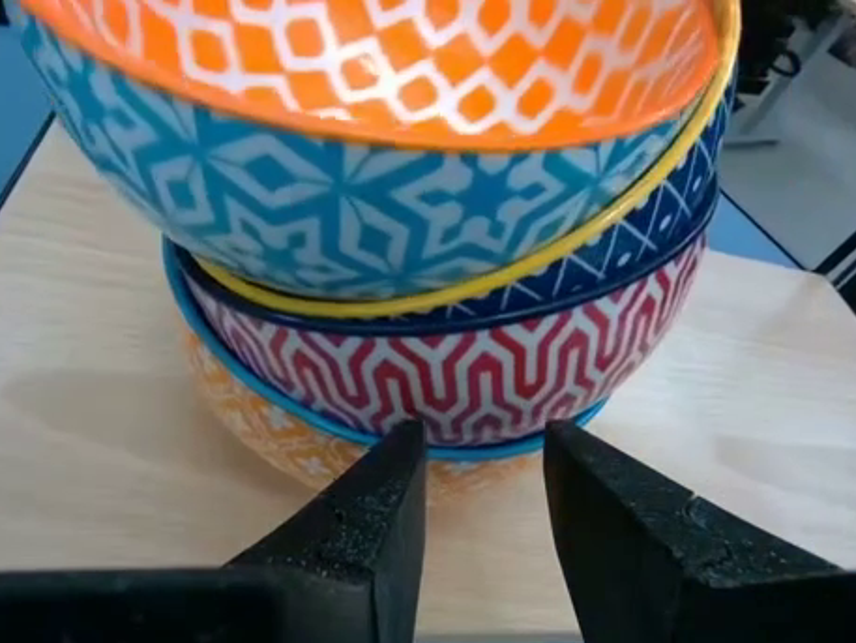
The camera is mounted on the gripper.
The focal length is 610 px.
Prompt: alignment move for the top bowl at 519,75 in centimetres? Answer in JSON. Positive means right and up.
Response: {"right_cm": 1.0, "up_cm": 6.6}

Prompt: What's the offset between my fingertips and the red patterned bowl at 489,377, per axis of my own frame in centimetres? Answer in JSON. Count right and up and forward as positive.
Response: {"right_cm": 0.0, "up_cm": 1.3, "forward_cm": 0.1}

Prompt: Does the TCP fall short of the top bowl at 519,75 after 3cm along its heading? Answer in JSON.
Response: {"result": true}

